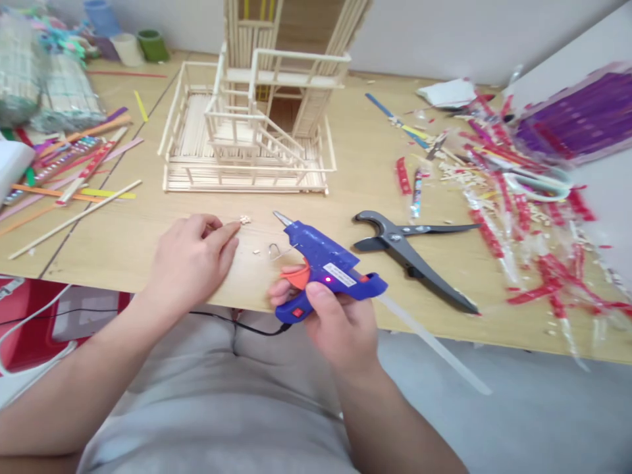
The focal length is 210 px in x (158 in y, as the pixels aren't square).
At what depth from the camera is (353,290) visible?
7.23 inches

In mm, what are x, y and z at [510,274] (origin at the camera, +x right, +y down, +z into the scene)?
(238, 64, 360)

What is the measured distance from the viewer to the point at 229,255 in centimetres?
22.3

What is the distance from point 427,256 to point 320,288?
20.4cm

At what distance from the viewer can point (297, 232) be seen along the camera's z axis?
0.609 feet

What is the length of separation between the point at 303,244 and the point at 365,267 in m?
0.140

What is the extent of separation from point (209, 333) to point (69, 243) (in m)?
0.277

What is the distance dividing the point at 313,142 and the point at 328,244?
272 millimetres

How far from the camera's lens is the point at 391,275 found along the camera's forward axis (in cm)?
30.5

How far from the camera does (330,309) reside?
0.572ft

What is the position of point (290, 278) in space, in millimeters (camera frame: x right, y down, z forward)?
(-26, 55, 205)

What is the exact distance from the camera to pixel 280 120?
0.352 metres

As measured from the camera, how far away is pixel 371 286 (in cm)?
18.4

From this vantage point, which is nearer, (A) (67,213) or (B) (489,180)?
(A) (67,213)

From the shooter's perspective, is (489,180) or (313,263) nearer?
(313,263)

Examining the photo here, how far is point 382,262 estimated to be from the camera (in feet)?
1.011

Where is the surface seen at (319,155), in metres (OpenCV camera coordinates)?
(0.003, -0.169, 0.341)

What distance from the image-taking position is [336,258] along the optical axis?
0.182 metres

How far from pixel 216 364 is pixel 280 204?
0.345 meters

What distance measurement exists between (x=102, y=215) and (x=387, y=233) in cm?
37.4
